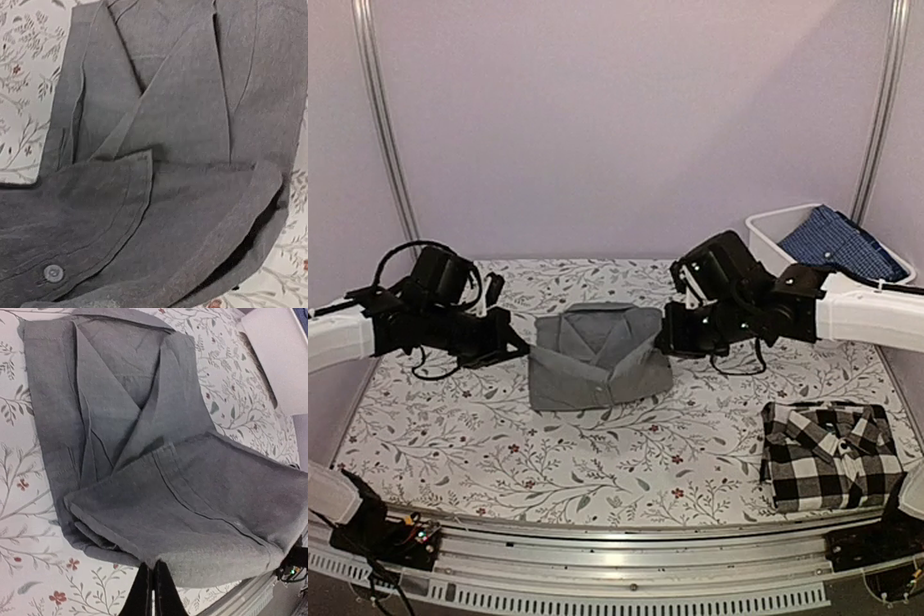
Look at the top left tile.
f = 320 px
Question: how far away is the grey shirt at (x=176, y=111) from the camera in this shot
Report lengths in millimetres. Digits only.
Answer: 269

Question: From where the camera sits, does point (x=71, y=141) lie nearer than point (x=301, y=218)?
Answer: no

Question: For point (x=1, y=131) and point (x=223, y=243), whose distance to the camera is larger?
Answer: point (x=1, y=131)

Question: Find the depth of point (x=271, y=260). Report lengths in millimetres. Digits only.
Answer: 238

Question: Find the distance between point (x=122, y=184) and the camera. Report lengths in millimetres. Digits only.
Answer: 276

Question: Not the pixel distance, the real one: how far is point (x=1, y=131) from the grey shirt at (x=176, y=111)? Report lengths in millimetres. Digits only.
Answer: 248

